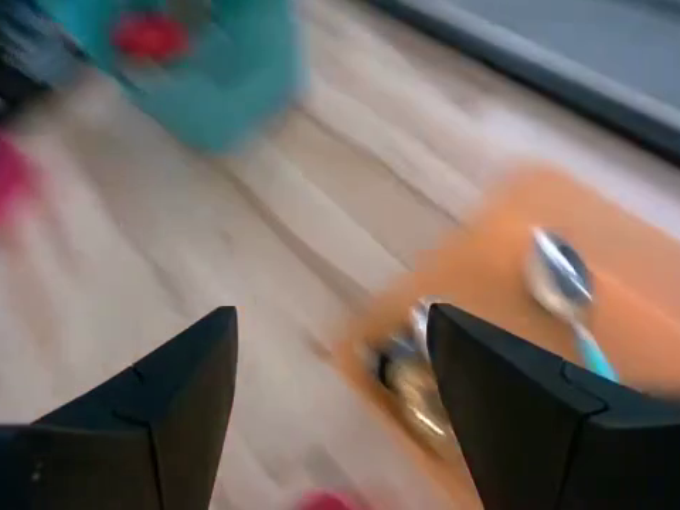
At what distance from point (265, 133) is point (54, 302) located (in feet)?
0.88

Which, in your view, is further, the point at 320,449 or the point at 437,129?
the point at 437,129

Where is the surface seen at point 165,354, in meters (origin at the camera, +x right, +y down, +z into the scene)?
(-0.030, 0.017, 0.076)

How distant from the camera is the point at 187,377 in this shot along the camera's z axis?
0.226 feet

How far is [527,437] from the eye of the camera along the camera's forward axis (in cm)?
7.2

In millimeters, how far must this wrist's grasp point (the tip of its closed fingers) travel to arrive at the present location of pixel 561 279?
263

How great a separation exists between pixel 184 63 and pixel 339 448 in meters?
0.32

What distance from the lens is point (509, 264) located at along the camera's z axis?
34.7 cm

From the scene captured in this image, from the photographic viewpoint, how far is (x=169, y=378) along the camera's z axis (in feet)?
0.22

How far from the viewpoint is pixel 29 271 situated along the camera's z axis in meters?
0.46

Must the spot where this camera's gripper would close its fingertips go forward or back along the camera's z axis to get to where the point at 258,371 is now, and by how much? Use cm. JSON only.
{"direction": "forward", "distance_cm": 24.5}

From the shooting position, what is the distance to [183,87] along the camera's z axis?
384 millimetres

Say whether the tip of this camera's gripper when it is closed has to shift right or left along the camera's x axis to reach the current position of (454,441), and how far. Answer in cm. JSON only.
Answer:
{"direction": "right", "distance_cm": 6.9}

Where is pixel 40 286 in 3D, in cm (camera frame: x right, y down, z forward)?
(-30.6, 3.3, 44.4)

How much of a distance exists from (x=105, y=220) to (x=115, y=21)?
0.21m

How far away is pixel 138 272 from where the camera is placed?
0.42m

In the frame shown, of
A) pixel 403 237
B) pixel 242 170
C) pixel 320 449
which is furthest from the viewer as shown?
pixel 242 170

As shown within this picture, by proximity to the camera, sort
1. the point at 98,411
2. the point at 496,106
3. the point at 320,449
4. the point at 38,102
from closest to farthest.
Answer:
the point at 98,411
the point at 320,449
the point at 496,106
the point at 38,102

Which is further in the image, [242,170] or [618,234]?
[242,170]

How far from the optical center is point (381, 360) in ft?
1.04

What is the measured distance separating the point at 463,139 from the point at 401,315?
0.16 metres

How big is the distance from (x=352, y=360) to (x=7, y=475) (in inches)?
12.46

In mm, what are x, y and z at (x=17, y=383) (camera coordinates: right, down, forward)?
(-299, 119, 400)

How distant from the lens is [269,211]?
0.42m

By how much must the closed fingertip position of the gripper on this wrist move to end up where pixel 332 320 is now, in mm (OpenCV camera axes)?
(-8, 33, 250)

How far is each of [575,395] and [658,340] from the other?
29.1cm
